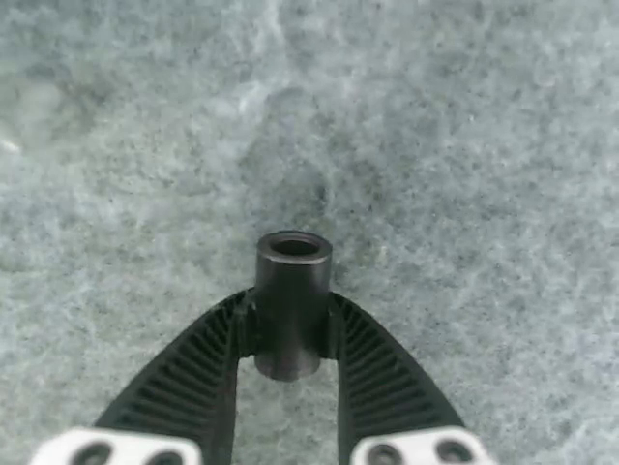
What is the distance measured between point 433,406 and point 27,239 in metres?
0.116

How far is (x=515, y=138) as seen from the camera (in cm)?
12.6

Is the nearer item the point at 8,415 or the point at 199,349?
the point at 199,349

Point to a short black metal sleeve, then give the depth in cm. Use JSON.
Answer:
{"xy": [292, 281], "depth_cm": 10.3}

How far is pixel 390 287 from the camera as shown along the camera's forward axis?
131mm

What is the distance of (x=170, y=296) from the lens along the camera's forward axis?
0.128 meters

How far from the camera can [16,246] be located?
123 millimetres

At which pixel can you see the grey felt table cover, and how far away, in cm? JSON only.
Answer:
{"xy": [464, 145], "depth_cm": 12.6}

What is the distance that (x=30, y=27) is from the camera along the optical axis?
11.4cm

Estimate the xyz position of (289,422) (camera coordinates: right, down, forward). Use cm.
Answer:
(-1.0, 5.9, 13.6)

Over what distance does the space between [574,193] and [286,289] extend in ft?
0.299

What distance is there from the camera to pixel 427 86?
12.3 centimetres

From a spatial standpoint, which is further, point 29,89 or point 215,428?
point 29,89

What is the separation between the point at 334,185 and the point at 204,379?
62mm

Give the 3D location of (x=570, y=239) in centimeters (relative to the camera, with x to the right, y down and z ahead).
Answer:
(7.5, 0.2, 13.2)

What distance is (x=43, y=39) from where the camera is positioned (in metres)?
0.115

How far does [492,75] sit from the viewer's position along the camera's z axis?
123 mm

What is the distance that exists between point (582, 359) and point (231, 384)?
11.1cm

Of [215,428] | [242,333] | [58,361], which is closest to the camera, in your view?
[215,428]
